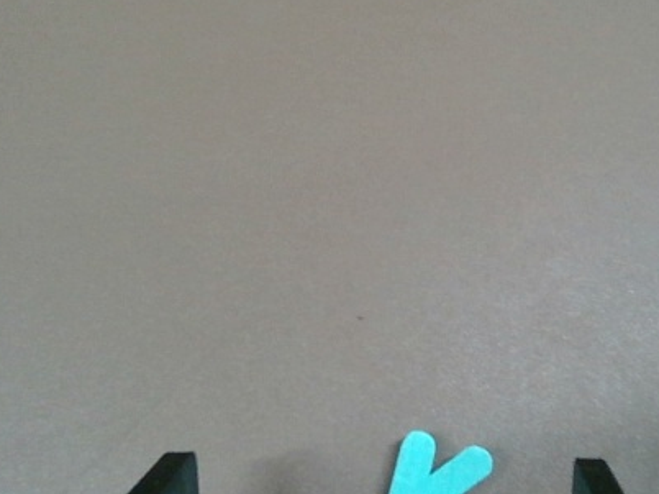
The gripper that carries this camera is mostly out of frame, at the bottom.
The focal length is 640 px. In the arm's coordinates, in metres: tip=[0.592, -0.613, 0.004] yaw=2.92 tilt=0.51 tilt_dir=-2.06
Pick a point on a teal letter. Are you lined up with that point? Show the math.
Teal letter: pixel (438, 491)
Spot straight below the gripper: (385, 489)
Offset right in the picture ≈ 0.015 m
Offset up in the picture ≈ -0.001 m
Picture right, in the arm's axes = (cos(yaw), sin(yaw)) = (cos(2.92), sin(2.92)) = (-0.976, 0.220)
Picture up, in the arm's axes = (-sin(yaw), cos(yaw)) = (-0.220, -0.976)
Move = offset right * picture right + offset up * picture up = 0.015 * (-0.976, 0.220) + (-0.001) * (-0.220, -0.976) = (-0.014, 0.004) m
Target = tip + move = (0.592, -0.613) + (-0.014, 0.004) = (0.578, -0.609) m
Length of the move = sqrt((-0.014)^2 + 0.004^2) = 0.015 m
Lined up (within 0.02 m)? 0.015 < 0.02, so yes
